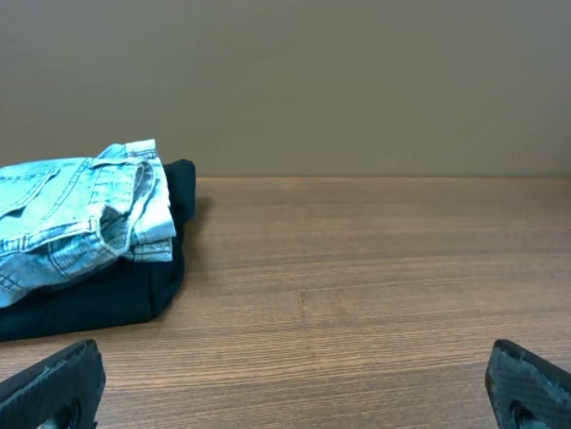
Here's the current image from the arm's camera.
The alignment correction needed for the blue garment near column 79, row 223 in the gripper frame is 0.157 m left and 0.056 m down.
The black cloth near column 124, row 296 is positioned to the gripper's left.
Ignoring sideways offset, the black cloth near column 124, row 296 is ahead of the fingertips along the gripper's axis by 0.193 m.
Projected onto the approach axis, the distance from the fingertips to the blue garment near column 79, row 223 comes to 0.183 m.
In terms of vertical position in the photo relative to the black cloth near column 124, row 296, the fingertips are further down.
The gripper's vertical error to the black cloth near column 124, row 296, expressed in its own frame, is 0.127 m down.
